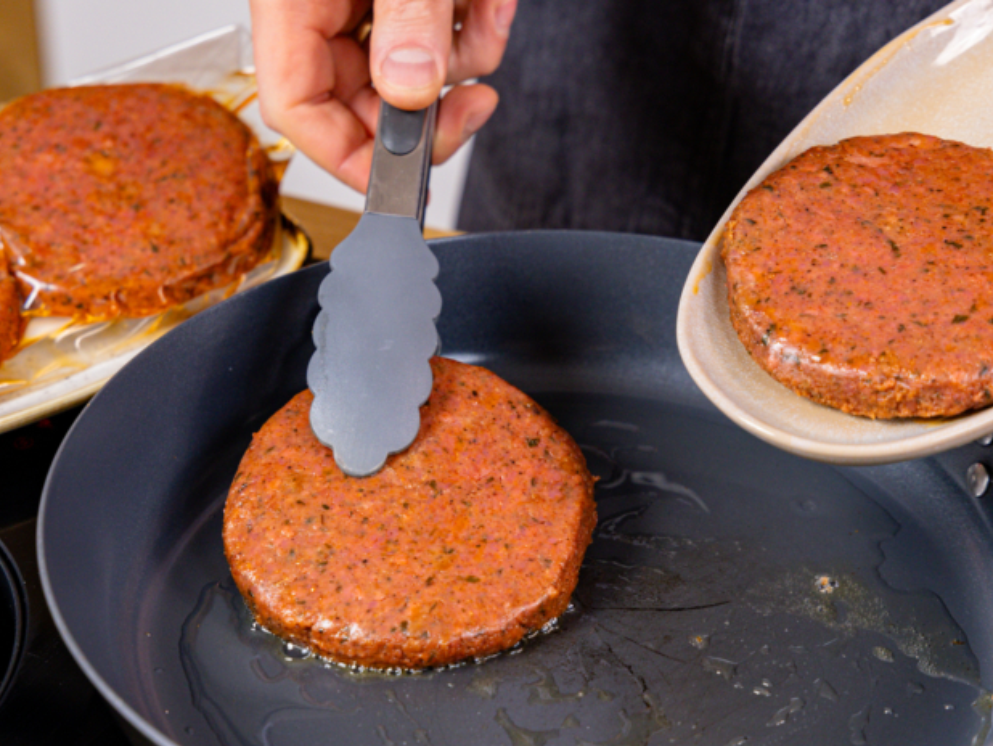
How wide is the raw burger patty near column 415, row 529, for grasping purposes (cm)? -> 10.3 centimeters.
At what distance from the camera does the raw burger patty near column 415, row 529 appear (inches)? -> 16.1 inches.
